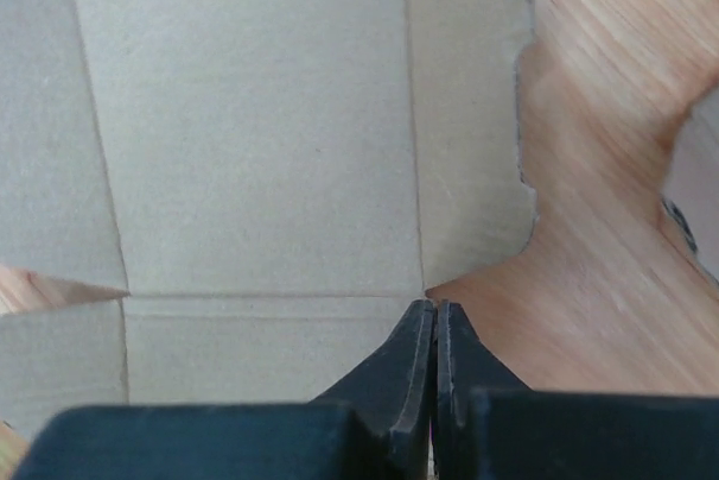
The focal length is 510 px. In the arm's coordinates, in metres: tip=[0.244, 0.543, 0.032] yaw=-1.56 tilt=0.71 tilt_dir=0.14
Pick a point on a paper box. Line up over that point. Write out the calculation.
Paper box: at (227, 140)
Spot straight below the gripper: (416, 308)
Gap right in the image ≈ -0.056 m
Gap up in the image ≈ 0.051 m
Image right, in the arm's axes = (cos(yaw), sin(yaw)) = (cos(-1.56), sin(-1.56)) = (0.011, -1.000)
Image up, in the arm's axes = (-sin(yaw), cos(yaw)) = (1.000, 0.011)
Move = gap right × image right + gap up × image up = -0.056 × (0.011, -1.000) + 0.051 × (1.000, 0.011) = (0.050, 0.057) m
Target = tip + move = (0.244, 0.543) + (0.050, 0.057) = (0.294, 0.600) m
Length of the move = √(0.050² + 0.057²) = 0.076 m
Already lined up (within 0.02 m)? 0.076 ≥ 0.02, so no
